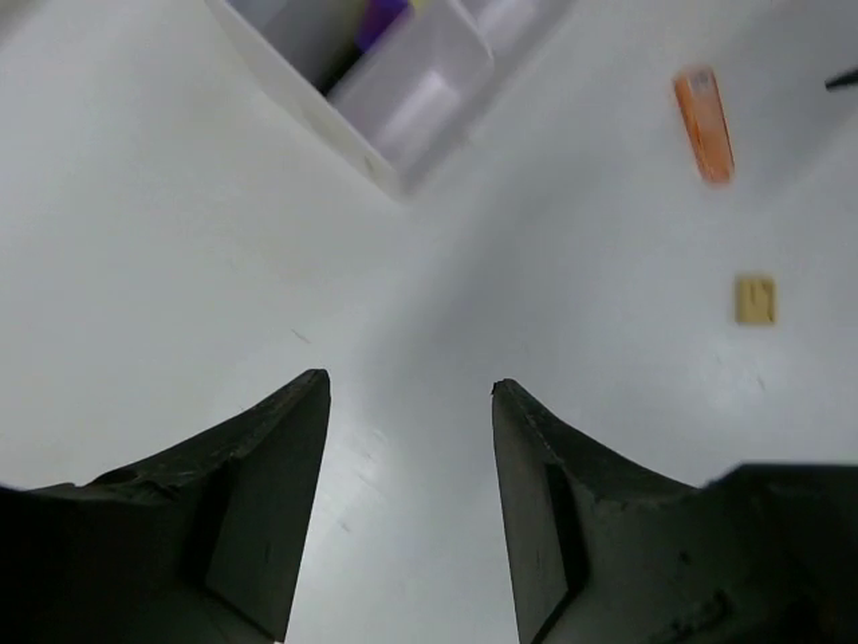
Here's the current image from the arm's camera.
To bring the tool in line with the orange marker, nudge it right.
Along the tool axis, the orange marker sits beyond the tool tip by 0.300m.
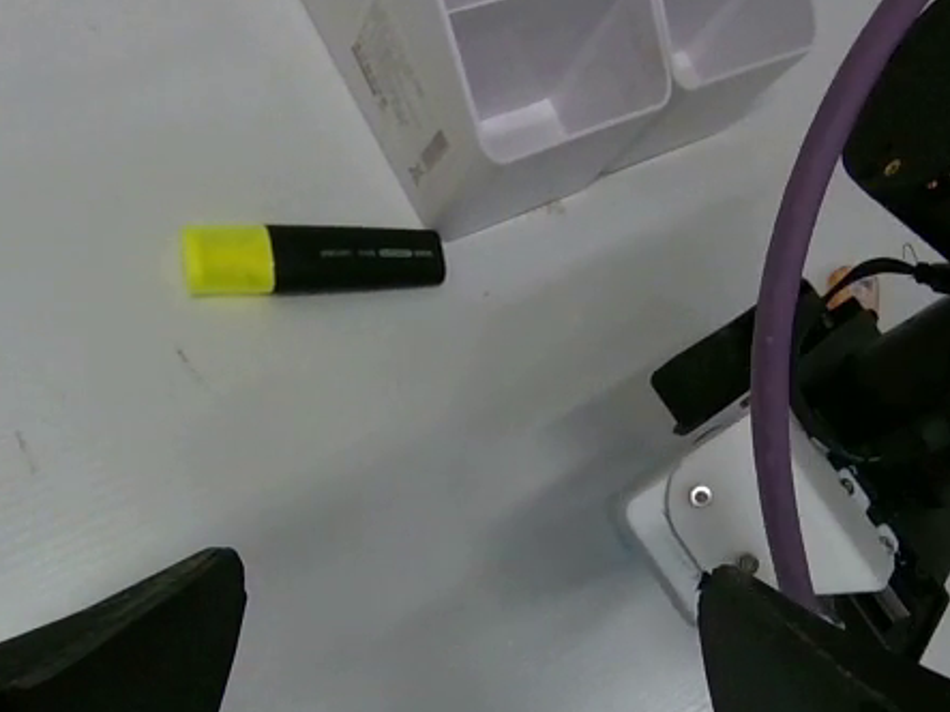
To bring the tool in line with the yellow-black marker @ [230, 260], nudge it left.
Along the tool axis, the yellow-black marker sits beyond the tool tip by 0.184m.
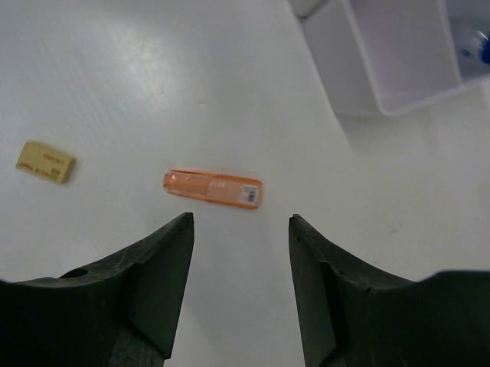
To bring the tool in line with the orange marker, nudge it left.
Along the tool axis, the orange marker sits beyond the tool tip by 0.079m.
